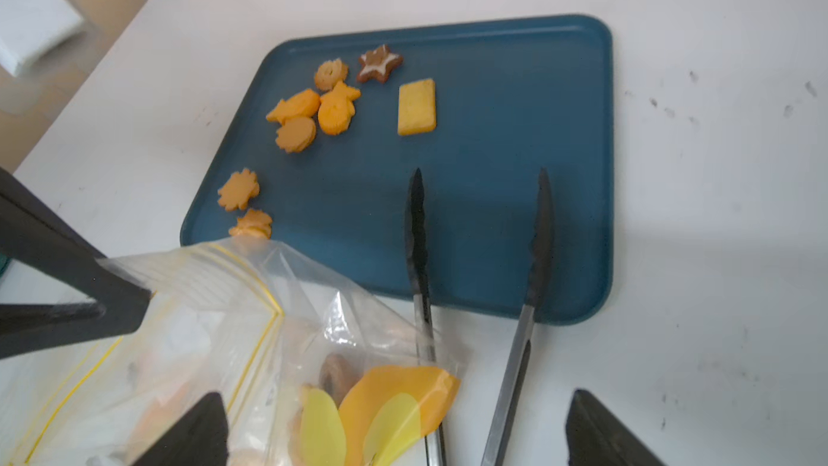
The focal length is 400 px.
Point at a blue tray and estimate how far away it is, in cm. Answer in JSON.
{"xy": [521, 135], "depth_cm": 33.9}
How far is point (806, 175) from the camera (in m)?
0.262
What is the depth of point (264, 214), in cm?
38.1
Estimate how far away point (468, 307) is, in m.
0.281
